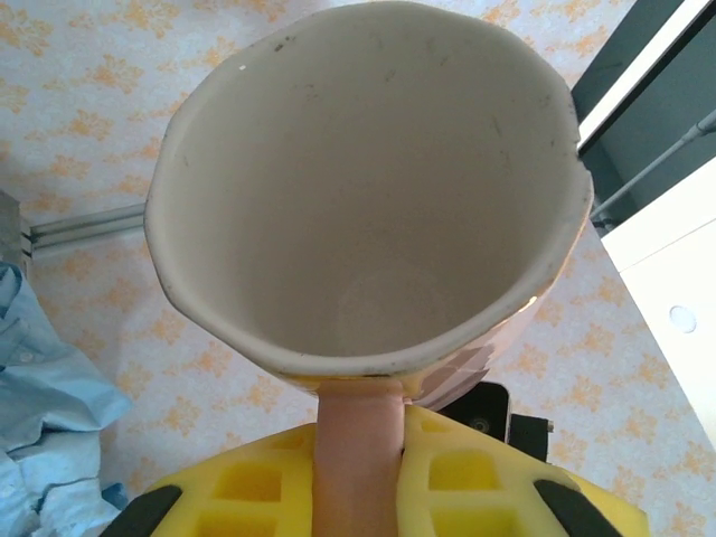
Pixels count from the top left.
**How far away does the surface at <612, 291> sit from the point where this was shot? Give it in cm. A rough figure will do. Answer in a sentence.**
The z-distance from the camera to the surface at <612, 291> is 76 centimetres.

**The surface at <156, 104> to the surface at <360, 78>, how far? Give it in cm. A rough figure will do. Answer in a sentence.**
In the real scene, the surface at <156, 104> and the surface at <360, 78> are separated by 55 centimetres, point to point.

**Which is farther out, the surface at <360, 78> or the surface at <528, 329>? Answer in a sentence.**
Checking the surface at <360, 78> against the surface at <528, 329>, the farther from the camera turns out to be the surface at <528, 329>.

